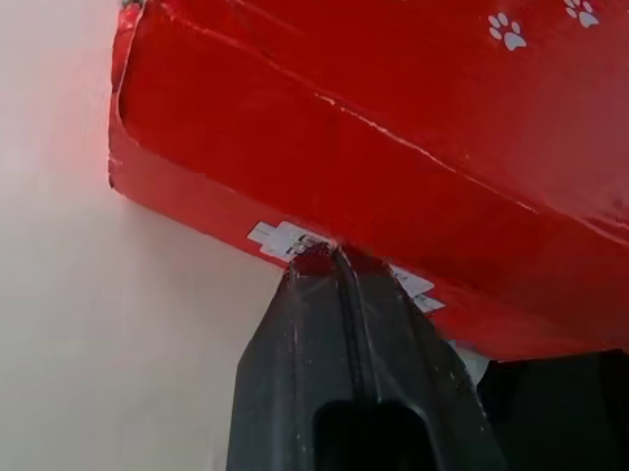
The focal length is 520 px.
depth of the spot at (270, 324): 7.2 centimetres
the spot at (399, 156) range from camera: 8.6 centimetres
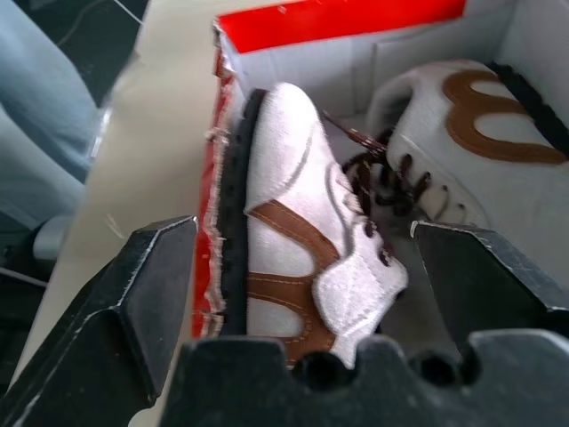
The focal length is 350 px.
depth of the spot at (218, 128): 14.4 centimetres
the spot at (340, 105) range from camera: 22.3 centimetres
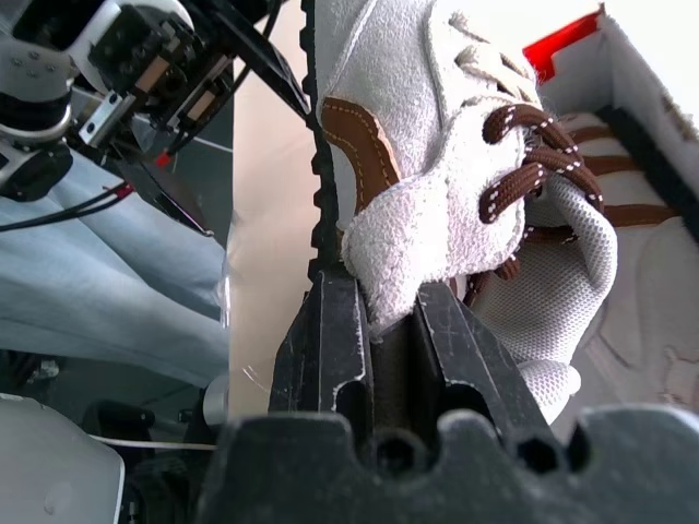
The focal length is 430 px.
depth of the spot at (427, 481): 5.2 centimetres
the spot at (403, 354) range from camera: 7.4 centimetres
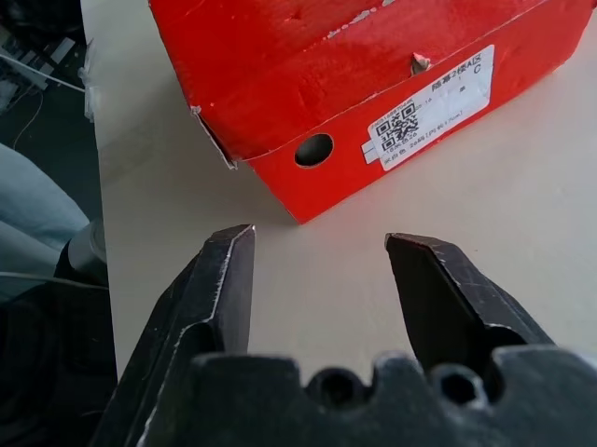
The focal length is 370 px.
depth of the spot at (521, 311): 6.5 centimetres
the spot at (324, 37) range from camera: 12.1 centimetres
